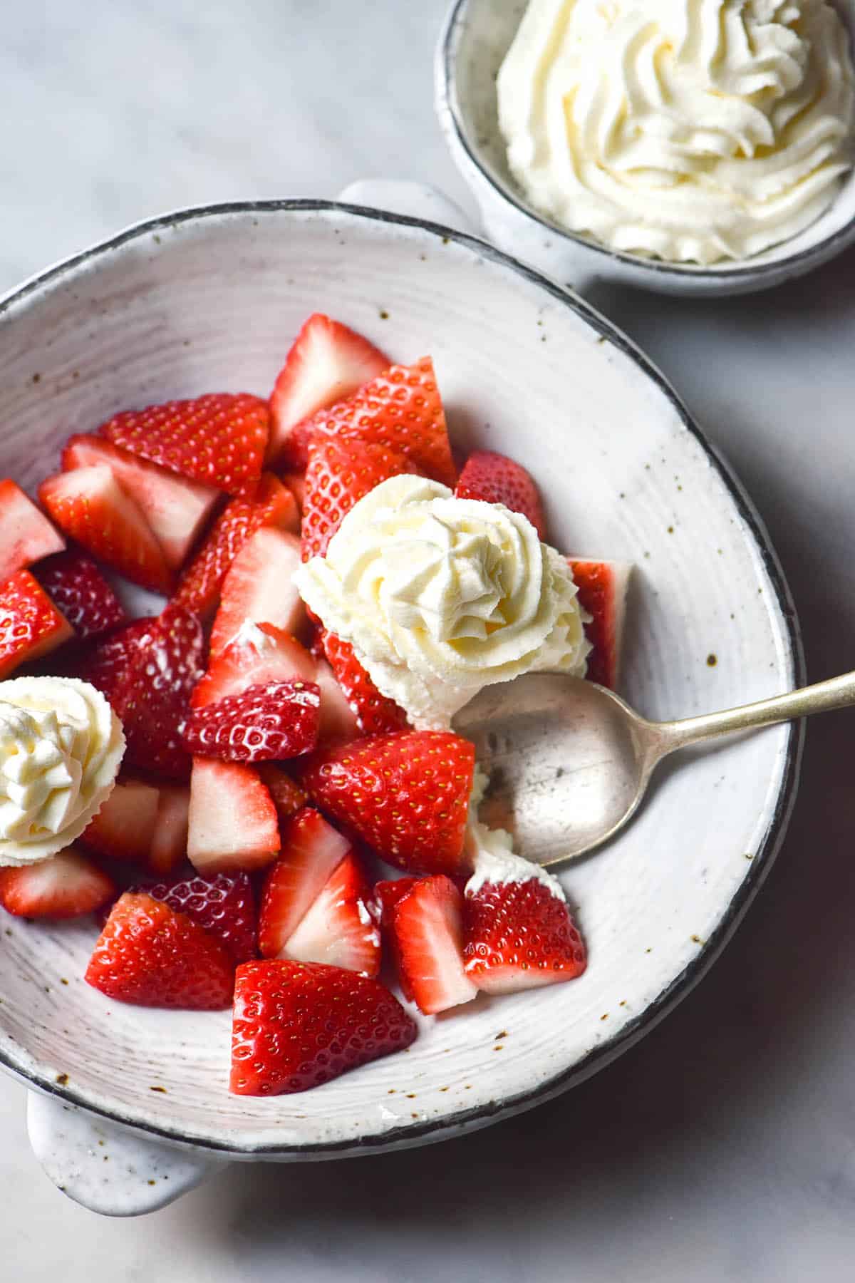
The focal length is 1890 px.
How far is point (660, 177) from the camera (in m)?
0.386
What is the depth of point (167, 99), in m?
0.417
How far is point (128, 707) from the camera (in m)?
0.362
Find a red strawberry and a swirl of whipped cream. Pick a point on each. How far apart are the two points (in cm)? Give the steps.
Red strawberry: pixel (309, 1026), depth ≈ 34.2 cm
Swirl of whipped cream: pixel (444, 596), depth ≈ 33.1 cm
Difference across the image ≈ 8.1 cm
Depth difference = 34.2 - 33.1 = 1.1 cm
Distance = sqrt(difference across the image^2 + depth difference^2) = sqrt(8.1^2 + 1.1^2) = 8.2 cm
